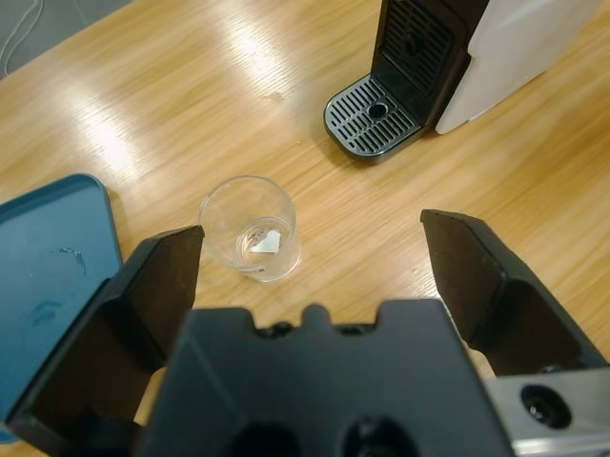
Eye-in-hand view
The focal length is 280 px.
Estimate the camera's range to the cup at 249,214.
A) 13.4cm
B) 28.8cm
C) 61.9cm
B)
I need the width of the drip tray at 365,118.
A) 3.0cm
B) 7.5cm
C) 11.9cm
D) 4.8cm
B)
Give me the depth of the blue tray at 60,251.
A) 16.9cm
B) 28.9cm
B)
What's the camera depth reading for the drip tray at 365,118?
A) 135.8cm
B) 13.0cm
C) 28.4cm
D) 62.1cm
C)
